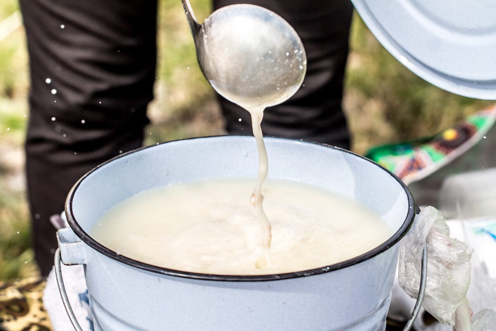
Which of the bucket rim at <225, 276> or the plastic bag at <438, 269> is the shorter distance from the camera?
bucket rim

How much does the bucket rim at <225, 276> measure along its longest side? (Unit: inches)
10.5

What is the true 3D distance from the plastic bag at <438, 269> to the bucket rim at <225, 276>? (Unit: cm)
24.5

